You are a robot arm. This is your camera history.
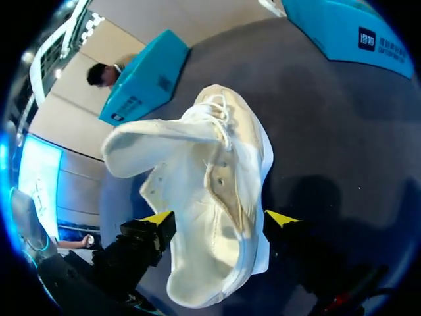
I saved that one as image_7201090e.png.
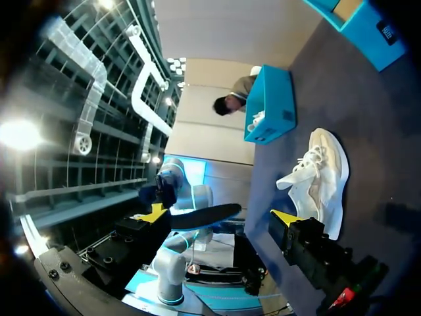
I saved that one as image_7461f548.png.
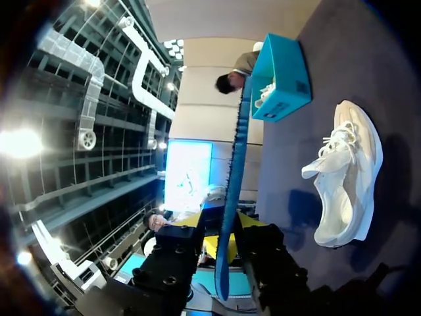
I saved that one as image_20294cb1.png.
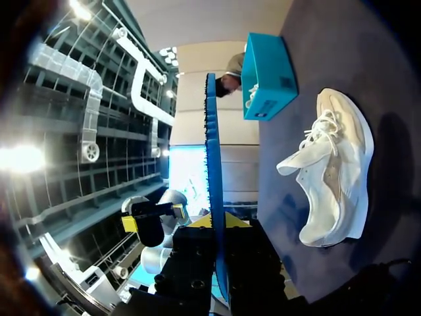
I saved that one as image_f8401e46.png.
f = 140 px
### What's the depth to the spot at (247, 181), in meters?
About 2.185 m.

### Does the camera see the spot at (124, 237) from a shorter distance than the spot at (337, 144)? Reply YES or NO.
NO

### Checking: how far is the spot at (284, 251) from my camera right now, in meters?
The spot at (284, 251) sits about 0.430 m away.

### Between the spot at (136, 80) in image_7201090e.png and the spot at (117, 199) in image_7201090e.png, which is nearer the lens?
The spot at (136, 80) in image_7201090e.png is in front.

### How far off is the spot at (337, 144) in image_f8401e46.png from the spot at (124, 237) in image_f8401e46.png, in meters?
About 7.680 m.

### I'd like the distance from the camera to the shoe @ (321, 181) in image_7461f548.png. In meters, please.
Estimated at 0.224 m.

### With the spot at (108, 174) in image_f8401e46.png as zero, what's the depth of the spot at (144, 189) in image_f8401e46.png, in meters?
Just about 1.813 m.

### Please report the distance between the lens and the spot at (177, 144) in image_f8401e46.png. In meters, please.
The depth is 2.068 m.

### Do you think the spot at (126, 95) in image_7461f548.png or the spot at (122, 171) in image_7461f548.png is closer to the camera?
The spot at (126, 95) in image_7461f548.png is closest.

